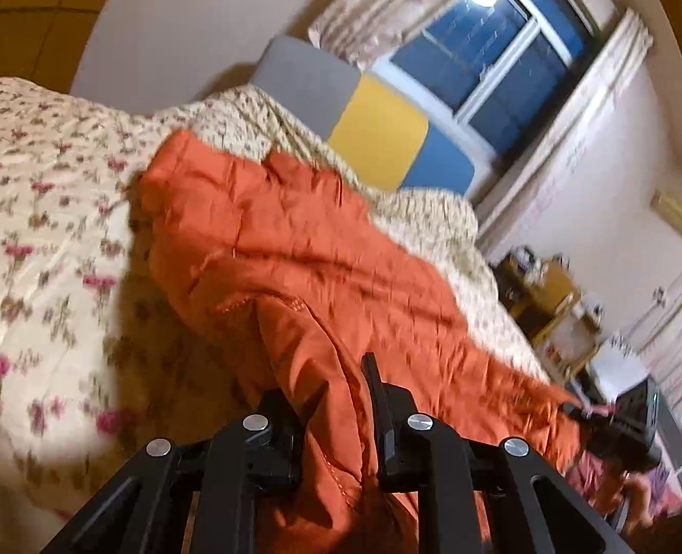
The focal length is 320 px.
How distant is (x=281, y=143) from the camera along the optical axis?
1073mm

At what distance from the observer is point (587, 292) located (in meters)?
2.42

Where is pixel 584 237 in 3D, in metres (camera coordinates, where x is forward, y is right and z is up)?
(2.053, 2.014, 0.338)

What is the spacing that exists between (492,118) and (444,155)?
623 mm

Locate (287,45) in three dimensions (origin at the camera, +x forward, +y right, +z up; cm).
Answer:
(95.2, -19.9, 87.7)

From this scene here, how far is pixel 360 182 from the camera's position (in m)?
1.17

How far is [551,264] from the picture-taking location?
6.951ft

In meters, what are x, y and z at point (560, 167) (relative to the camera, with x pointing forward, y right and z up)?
(1.435, 1.271, 0.638)

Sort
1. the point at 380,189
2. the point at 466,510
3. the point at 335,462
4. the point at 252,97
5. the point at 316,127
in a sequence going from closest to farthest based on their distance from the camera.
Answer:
the point at 466,510 → the point at 335,462 → the point at 252,97 → the point at 316,127 → the point at 380,189

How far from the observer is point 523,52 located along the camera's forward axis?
4.289ft

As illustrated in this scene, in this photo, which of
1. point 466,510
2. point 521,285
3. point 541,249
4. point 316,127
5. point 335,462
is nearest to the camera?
point 466,510

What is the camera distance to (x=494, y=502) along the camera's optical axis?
0.06m

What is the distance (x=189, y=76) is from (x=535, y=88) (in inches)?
77.56

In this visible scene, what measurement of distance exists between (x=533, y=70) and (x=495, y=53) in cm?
28.1

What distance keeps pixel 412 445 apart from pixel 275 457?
0.04 metres

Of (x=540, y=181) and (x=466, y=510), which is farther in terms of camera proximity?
(x=540, y=181)

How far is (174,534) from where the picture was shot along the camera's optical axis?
46 millimetres

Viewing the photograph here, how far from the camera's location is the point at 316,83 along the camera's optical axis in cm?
104.0

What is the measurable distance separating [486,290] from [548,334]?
1.02m

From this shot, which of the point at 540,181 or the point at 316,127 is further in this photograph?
the point at 540,181

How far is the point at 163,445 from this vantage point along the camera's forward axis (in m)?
0.07

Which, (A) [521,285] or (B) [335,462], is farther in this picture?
(A) [521,285]

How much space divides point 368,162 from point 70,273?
1174mm
